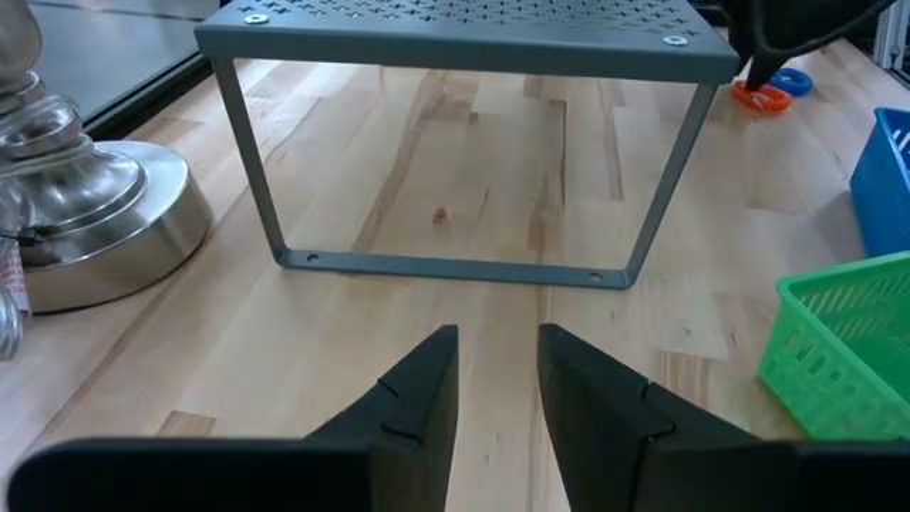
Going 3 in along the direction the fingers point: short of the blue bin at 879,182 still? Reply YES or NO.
YES

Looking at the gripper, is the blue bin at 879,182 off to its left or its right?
Right, that's it.

